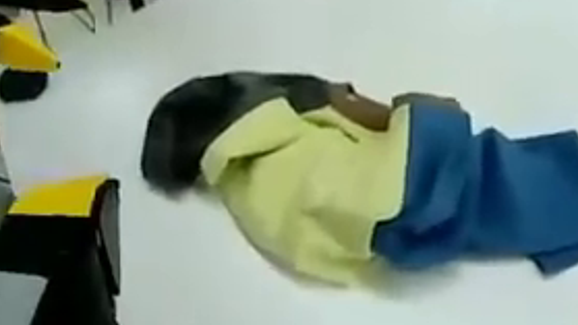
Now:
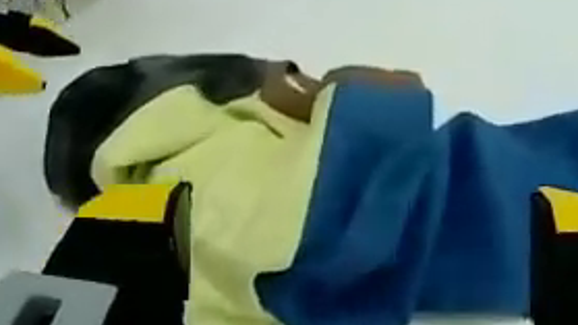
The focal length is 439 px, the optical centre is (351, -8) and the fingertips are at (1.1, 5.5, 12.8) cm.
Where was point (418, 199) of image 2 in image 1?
[466, 180]
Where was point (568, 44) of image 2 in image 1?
[557, 85]
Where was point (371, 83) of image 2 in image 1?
[431, 105]
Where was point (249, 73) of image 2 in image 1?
[318, 91]
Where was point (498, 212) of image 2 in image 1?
[513, 192]
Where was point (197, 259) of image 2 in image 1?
[318, 219]
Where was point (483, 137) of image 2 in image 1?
[501, 144]
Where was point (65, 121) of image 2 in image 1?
[168, 121]
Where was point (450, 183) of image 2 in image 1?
[483, 171]
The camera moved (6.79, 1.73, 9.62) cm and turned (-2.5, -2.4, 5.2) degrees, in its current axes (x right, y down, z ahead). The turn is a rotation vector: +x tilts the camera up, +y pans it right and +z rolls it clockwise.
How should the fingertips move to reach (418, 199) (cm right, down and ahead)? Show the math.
In image 1: (466, 180)
Lens distortion: too large to triangulate
Estimated depth ≈ 16.0 cm
Right of the camera ≈ 2.6 cm
Down from the camera ≈ 8.3 cm
Offset = (right, down, depth) - fingertips = (2.6, 8.3, 16.0) - (1.1, 5.5, 12.8) = (1.5, 2.8, 3.2) cm
Would closing now pinch that exact spot? no
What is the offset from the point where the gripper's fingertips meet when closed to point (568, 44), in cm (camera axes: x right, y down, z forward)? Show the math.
In image 1: (557, 85)
Lens distortion: too large to triangulate
Estimated depth ≈ 28.2 cm
Right of the camera ≈ 15.3 cm
Down from the camera ≈ 3.7 cm
Offset = (right, down, depth) - fingertips = (15.3, 3.7, 28.2) - (1.1, 5.5, 12.8) = (14.2, -1.8, 15.4) cm
Would closing now pinch that exact spot? no
